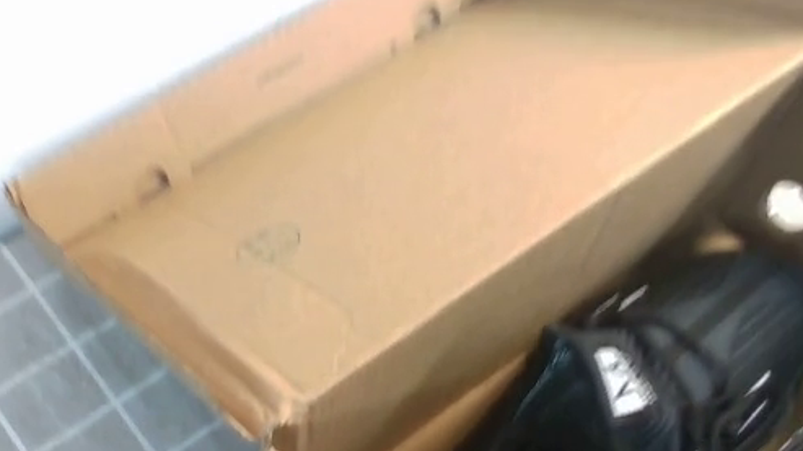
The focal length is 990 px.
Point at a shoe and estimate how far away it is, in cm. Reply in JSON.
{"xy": [683, 367], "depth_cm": 43.7}
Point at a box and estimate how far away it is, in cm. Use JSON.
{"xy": [346, 220], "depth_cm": 44.1}
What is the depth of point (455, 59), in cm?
53.3
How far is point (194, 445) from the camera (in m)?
0.492
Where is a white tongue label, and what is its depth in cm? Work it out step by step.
Pixel: (629, 391)
Edge pixels: (615, 347), (636, 412)
Size in pixels = √((636 − 615)² + (412 − 347)²) = 68 px
Physical size ≈ 2.7 cm
Distance = focal length × physical size ÷ size in pixels = 990 × 2.7 ÷ 68 = 39.3 cm
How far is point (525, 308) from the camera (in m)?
0.452
